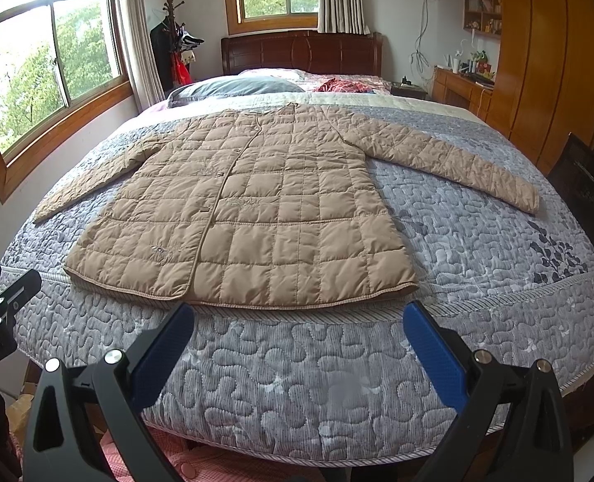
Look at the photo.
Check whether the camera can see a pillow. Write 1 for yes and 0 for no. 1
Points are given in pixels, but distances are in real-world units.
Pixel (380, 362) is how far from pixel (174, 143)? Use a full sentence. The distance of pixel (174, 143) from pixel (380, 362) is about 575 mm.
